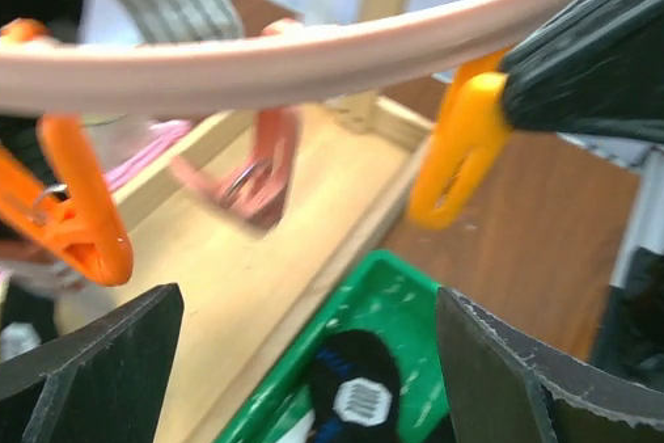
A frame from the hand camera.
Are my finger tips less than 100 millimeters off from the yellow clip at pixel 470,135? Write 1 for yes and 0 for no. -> 1
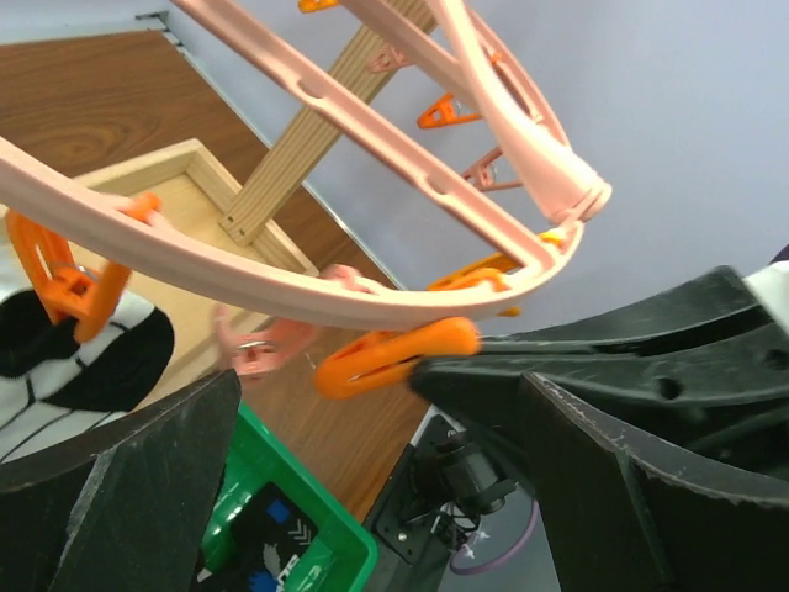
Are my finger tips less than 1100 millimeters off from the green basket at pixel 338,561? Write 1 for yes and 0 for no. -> 1
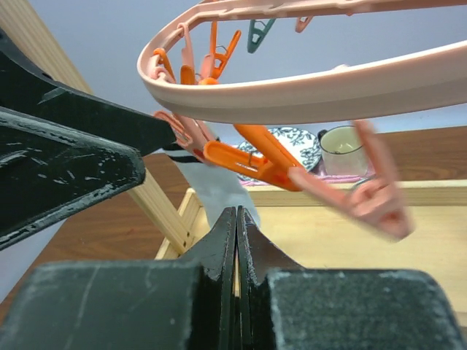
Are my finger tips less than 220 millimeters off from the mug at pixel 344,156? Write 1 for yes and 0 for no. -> 0
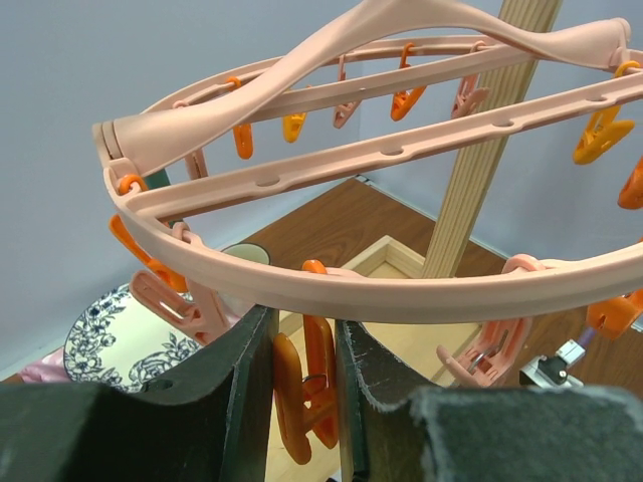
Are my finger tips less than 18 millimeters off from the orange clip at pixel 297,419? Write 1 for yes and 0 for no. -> 0
